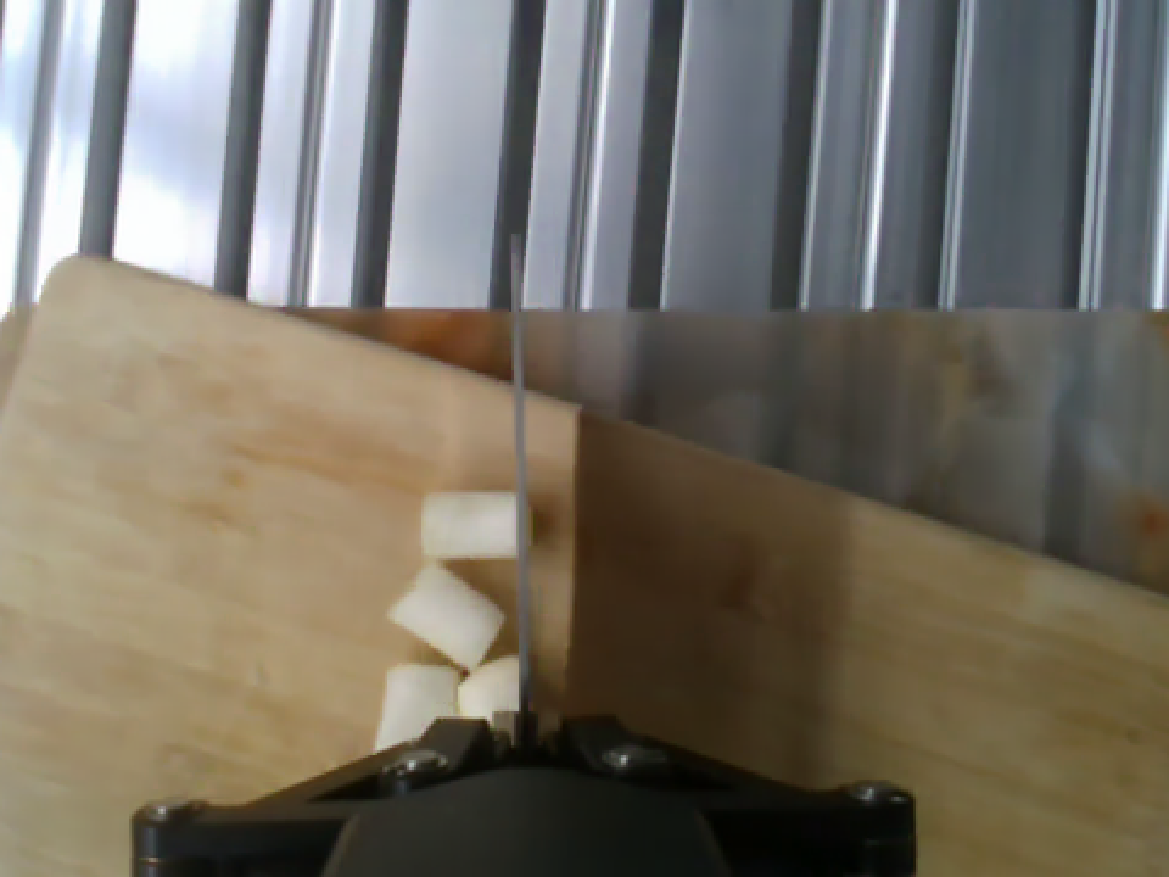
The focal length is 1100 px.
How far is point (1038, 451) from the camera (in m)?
0.307
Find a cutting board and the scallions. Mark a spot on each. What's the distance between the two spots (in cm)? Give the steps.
Cutting board: pixel (902, 658), depth ~ 28.9 cm
Scallions: pixel (454, 607), depth ~ 28.1 cm
Offset in the image plane ~ 11.8 cm
Depth offset = 28.9 - 28.1 = 0.8 cm
Total distance = sqrt(offset in the image plane**2 + depth offset**2) = sqrt(11.8**2 + 0.8**2) = 11.8 cm
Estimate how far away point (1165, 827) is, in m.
0.286
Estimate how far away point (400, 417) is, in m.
0.295
